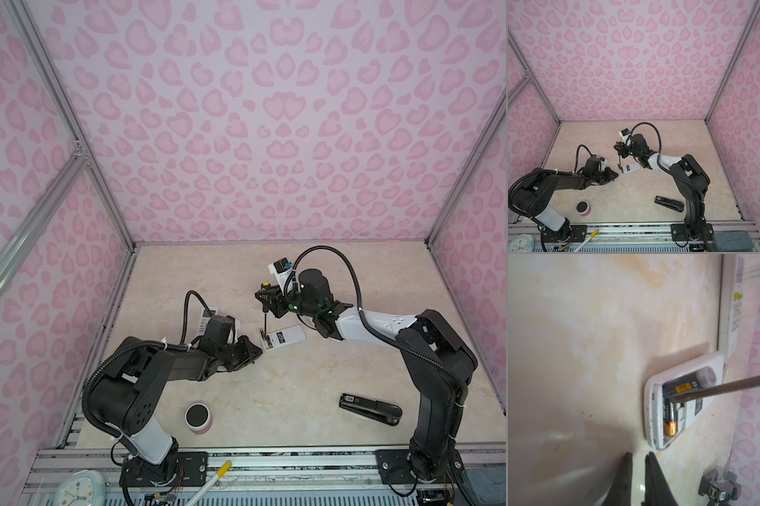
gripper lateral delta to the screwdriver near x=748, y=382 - right: 5.5cm
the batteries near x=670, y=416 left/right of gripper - right
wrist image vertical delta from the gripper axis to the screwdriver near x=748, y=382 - up: 5.5cm
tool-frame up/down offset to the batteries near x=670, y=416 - up: 2.1cm
